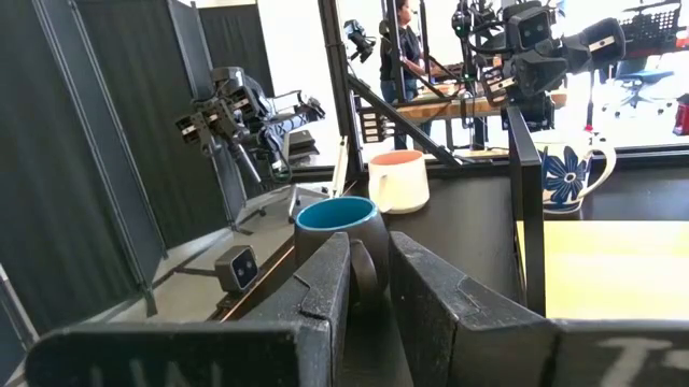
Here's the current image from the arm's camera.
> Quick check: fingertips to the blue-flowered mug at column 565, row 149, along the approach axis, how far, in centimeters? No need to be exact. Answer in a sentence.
To be level with the blue-flowered mug at column 565, row 149, the gripper must still advance 34 cm.
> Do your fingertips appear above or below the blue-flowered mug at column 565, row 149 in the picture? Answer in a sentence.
In the picture, the fingertips are below the blue-flowered mug at column 565, row 149.
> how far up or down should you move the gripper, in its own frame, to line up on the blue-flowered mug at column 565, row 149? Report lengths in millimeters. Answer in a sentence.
The up/down move of the end effector in its own frame that lines it up with the blue-flowered mug at column 565, row 149 is 48 mm down.
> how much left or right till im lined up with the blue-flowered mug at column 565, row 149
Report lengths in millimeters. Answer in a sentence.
The TCP must translate sideways to align with the blue-flowered mug at column 565, row 149, by 276 mm to the right.
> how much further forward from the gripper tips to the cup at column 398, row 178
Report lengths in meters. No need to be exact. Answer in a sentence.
Counting only the direction the gripper points, the cup at column 398, row 178 is ahead of the jaw tips by 0.40 m.
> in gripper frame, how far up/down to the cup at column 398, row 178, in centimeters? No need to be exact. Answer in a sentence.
For the arm to point straight at the cup at column 398, row 178, its up/down shift in the gripper's own frame is 10 cm down.
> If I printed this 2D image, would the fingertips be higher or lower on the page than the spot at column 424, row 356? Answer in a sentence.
The fingertips are higher in the 2D image.
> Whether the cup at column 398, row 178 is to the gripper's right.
yes
